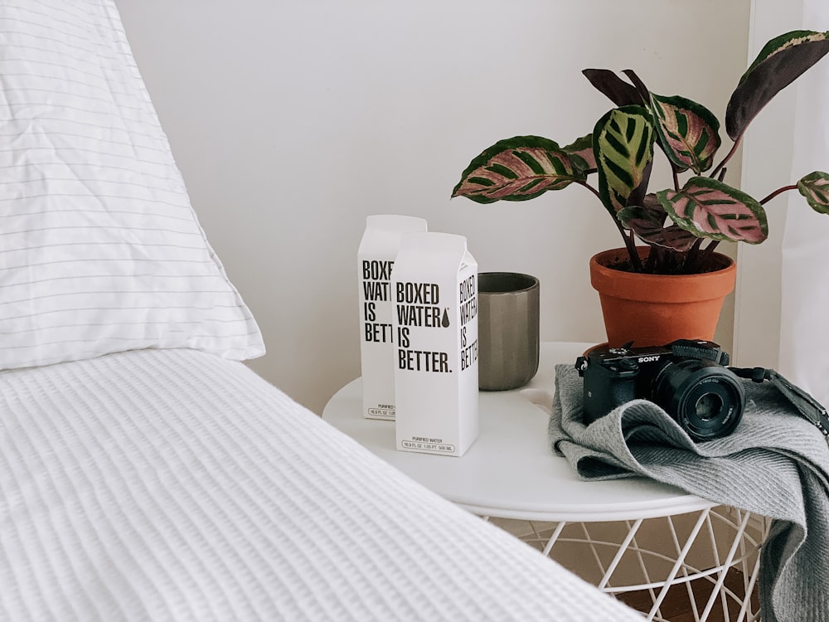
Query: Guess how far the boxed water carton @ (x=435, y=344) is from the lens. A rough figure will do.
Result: 101 cm
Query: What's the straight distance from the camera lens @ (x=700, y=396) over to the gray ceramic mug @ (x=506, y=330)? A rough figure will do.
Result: 22 cm
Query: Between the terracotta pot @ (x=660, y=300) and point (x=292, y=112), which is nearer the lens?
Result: the terracotta pot @ (x=660, y=300)
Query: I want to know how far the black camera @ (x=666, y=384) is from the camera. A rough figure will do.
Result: 99 cm
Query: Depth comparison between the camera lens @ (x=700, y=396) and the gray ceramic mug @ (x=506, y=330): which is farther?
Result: the gray ceramic mug
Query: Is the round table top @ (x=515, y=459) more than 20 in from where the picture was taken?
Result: yes
